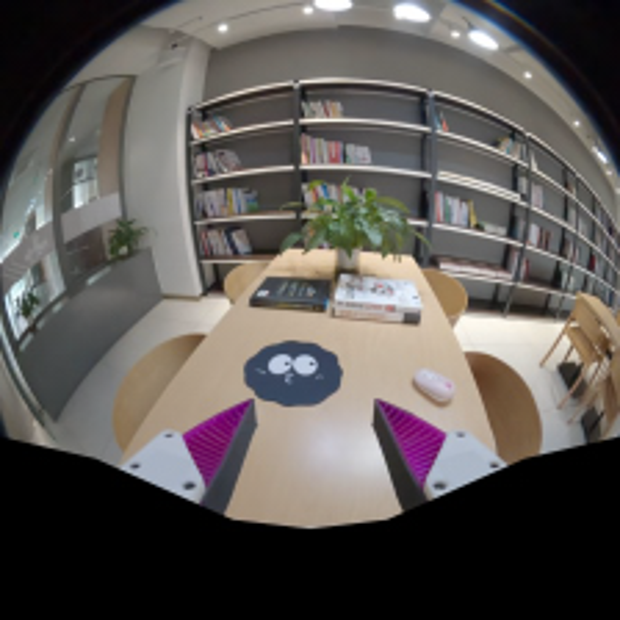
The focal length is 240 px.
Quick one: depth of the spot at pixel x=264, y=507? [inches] I'd estimate 10 inches.
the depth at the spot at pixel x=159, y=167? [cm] Approximately 177 centimeters.
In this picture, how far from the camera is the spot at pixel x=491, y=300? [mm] About 2256 millimeters from the camera.
